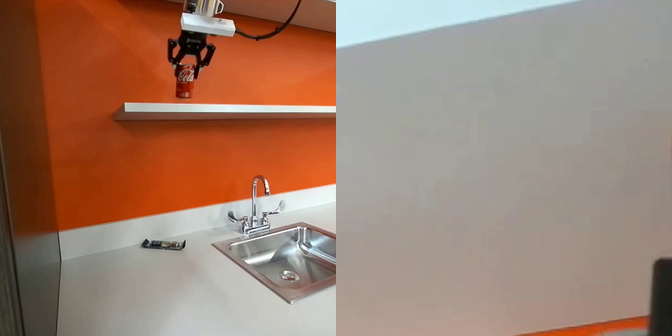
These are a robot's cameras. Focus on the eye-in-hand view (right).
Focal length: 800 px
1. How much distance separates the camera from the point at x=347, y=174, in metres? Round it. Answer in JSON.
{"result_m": 0.28}
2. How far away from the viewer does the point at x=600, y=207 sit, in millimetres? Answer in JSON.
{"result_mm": 289}
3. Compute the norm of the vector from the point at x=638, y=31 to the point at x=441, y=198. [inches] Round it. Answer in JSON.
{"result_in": 4}
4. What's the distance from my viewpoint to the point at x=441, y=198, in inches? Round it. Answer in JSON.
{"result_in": 11}
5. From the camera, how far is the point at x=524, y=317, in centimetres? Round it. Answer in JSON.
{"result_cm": 37}
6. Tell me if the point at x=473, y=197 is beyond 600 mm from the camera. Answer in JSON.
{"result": false}
